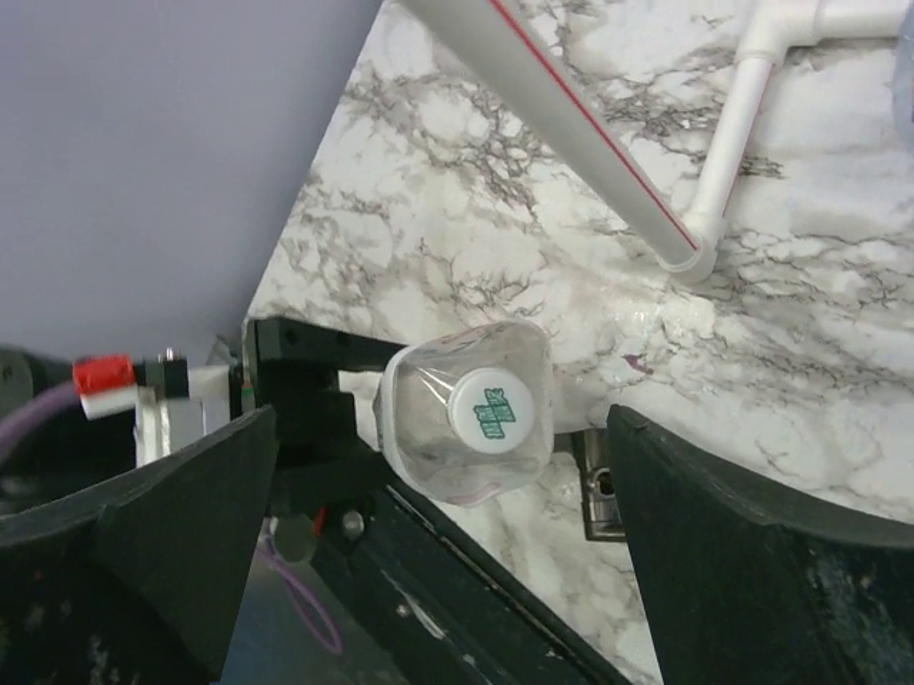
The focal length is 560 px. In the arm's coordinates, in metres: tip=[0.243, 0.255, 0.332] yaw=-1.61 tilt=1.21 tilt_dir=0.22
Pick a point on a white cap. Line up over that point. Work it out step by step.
White cap: pixel (493, 403)
Going straight down, the gripper lands at: (710, 464)
Error right in the picture ≈ -0.011 m
Error up in the picture ≈ 0.012 m
Picture right, in the arm's axes = (cos(yaw), sin(yaw)) = (cos(-1.61), sin(-1.61)) = (-0.039, -0.999)
Picture up, in the arm's axes = (-sin(yaw), cos(yaw)) = (0.999, -0.039)
Move = error right × picture right + error up × picture up = -0.011 × (-0.039, -0.999) + 0.012 × (0.999, -0.039) = (0.012, 0.011) m
Target = tip + move = (0.243, 0.255) + (0.012, 0.011) = (0.255, 0.266) m
Distance to move = √(0.012² + 0.011²) = 0.016 m
Lined up before the move (within 0.02 m)? 0.016 < 0.02, so yes
